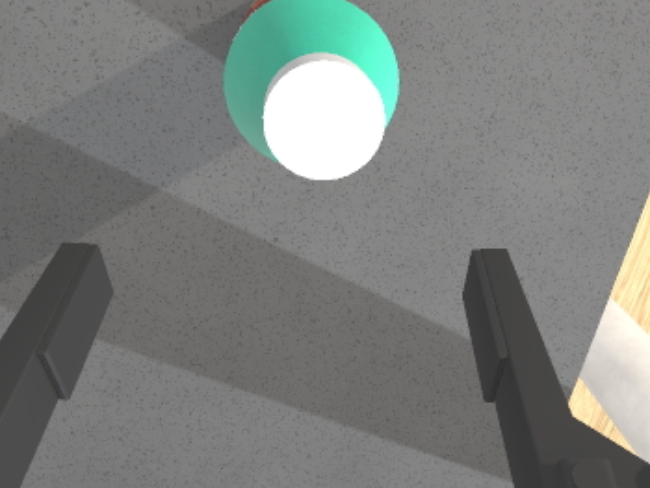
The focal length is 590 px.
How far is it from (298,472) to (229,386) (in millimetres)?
82

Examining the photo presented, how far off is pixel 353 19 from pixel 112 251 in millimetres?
203

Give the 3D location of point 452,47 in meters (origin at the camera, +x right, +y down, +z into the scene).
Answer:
(0.063, -0.098, 0.285)

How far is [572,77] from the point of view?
0.30 metres

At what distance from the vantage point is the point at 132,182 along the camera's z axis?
302mm

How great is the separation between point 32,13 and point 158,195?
3.92 inches

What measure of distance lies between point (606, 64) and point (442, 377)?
20.7 centimetres

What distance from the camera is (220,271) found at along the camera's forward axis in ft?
1.08

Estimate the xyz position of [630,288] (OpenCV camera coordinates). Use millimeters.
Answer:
(674, 98, 1280)

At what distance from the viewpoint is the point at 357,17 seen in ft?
0.56

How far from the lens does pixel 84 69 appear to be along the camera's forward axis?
0.907ft

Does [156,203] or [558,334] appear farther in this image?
[558,334]

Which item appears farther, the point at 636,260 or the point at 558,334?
the point at 636,260

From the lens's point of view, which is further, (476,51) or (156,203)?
(156,203)

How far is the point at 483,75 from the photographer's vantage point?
11.49 inches

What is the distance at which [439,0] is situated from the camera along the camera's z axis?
27.4 cm

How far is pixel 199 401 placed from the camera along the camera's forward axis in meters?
0.37
